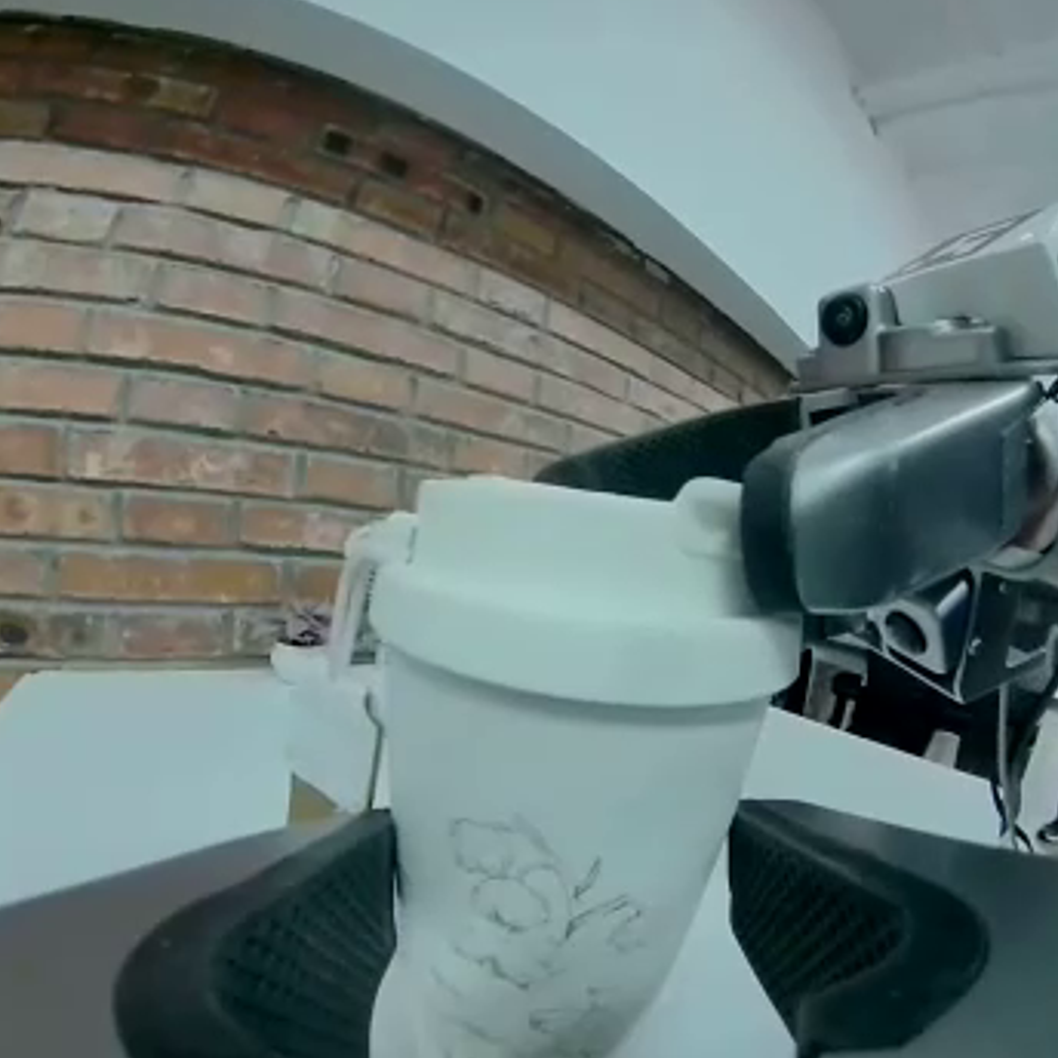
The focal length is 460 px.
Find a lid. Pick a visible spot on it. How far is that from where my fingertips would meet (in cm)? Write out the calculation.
Where the fingertips would meet: at (587, 801), depth ≈ 11.0 cm
Lid: at (564, 592), depth ≈ 5.7 cm
Ahead = object depth - fingertip depth = 5.7 - 11.0 = -5.3 cm
Right of the fingertips ≈ -0.7 cm
Down from the fingertips ≈ -5.3 cm
Distance = sqrt(ahead^2 + right^2 + down^2) = sqrt((-5.3)^2 + (-0.7)^2 + (-5.3)^2) = 7.5 cm
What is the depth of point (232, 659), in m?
0.439
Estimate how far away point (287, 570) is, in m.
0.465
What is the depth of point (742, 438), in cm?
14.9
